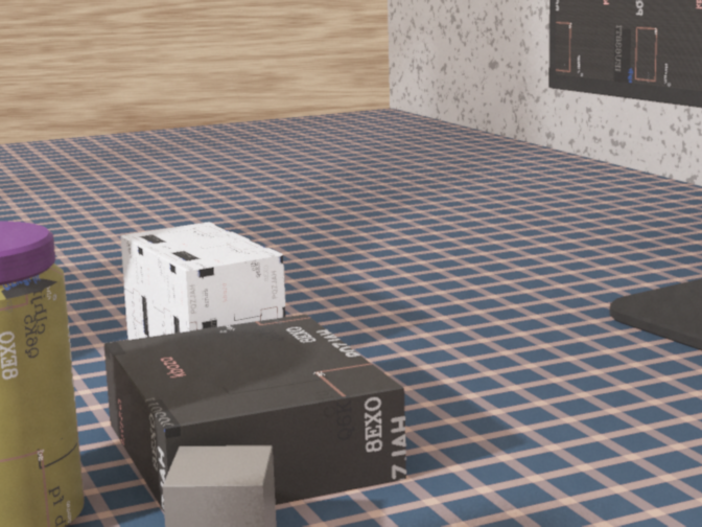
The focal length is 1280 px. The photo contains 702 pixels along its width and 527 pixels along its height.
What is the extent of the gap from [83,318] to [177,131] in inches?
35.98

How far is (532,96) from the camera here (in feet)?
5.284

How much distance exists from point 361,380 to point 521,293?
34.7cm

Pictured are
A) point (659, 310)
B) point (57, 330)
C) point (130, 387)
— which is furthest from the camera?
point (659, 310)

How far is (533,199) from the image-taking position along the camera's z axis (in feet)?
4.244

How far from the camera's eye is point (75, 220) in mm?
1262

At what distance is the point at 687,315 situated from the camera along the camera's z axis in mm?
866

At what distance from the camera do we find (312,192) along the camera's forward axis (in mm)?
1358

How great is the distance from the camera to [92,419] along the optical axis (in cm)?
73.7

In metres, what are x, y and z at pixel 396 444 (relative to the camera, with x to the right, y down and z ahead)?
(0.023, 0.090, 0.637)

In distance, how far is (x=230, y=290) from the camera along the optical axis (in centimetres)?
77.1

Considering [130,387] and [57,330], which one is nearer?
[57,330]

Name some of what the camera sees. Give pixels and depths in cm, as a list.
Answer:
- box (259, 403): 61.5 cm

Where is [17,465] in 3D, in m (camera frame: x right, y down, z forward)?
(-0.148, 0.090, 0.566)

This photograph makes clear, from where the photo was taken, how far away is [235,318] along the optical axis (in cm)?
77.7

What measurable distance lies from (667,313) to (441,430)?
0.789 ft

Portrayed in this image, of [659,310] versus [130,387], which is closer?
[130,387]

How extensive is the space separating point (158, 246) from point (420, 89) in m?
1.127
